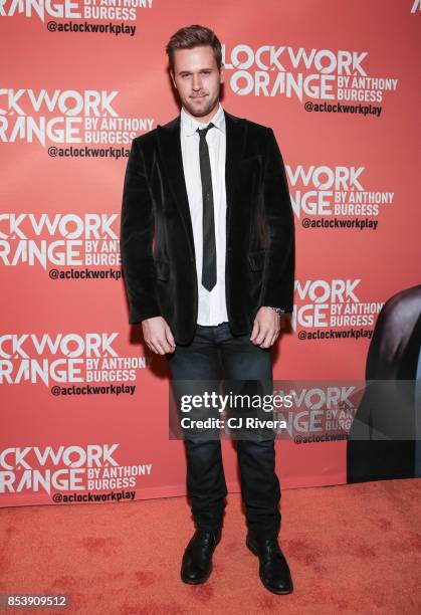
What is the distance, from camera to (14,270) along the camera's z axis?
107 inches

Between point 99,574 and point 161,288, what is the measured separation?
47.8 inches

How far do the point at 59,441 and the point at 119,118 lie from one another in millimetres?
1696

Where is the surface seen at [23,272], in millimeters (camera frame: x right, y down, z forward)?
(-944, -175, 2717)

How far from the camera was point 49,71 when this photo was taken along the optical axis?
2.59m

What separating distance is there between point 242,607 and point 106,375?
4.27ft

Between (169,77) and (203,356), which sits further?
(169,77)

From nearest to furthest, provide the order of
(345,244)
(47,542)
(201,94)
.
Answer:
(201,94) < (47,542) < (345,244)

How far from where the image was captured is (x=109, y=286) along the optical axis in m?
2.77

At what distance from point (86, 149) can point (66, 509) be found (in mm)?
1857

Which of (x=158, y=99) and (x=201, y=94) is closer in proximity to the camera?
(x=201, y=94)

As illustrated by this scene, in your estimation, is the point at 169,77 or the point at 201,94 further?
the point at 169,77

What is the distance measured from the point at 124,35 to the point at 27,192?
2.94ft

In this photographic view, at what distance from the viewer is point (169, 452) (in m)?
2.95

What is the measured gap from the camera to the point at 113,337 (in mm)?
2812

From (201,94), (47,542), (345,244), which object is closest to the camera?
(201,94)

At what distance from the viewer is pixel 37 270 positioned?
272cm

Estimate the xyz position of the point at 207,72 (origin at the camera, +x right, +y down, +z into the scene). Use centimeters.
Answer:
(-1, -88, 203)

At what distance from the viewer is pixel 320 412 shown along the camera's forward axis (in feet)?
10.0

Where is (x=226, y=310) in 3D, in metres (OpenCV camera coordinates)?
(0.06, 0.01, 2.13)

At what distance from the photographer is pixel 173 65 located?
210 cm

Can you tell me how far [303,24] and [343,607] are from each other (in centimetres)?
265

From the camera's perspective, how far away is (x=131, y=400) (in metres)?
2.87
